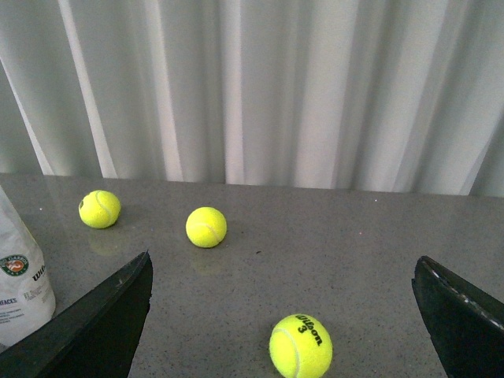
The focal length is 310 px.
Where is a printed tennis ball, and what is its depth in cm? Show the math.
Pixel: (300, 342)
Endpoints: (269, 346), (331, 346)
Apparent size = 331 - 269 = 62 px
Actual size ~ 6.4 cm
Distance from the camera = focal length * actual size / apparent size = 310 * 6.4 / 62 = 32.0 cm
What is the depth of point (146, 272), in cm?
9.4
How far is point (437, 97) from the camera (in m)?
0.62
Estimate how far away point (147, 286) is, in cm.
9.6
